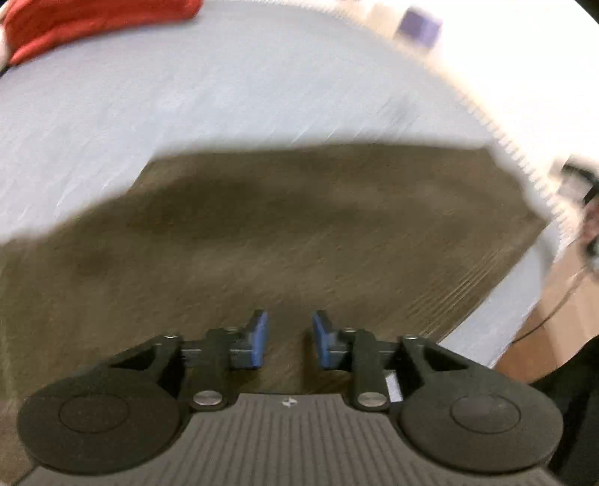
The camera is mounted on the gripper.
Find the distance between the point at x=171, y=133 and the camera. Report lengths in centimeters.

Approximately 27.7 centimeters.

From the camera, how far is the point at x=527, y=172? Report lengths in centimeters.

Approximately 57.1 centimeters.

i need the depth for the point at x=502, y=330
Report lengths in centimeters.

Approximately 24.8 centimeters.

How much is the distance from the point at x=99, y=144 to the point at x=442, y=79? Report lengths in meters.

Approximately 1.065 meters.

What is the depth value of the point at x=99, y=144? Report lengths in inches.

Approximately 9.6 inches.

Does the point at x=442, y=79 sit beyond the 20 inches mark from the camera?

Yes.

